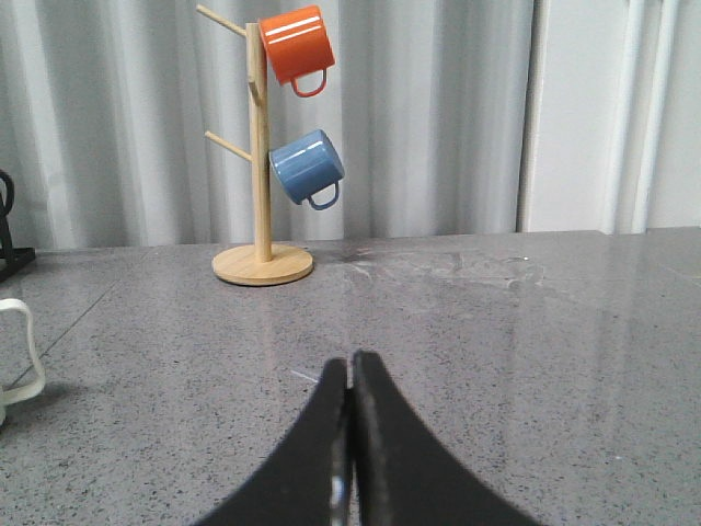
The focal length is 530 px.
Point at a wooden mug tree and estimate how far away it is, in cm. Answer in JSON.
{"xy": [261, 263], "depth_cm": 64.9}
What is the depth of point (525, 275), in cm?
64.4
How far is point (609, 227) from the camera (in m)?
0.807
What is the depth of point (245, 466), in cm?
32.9
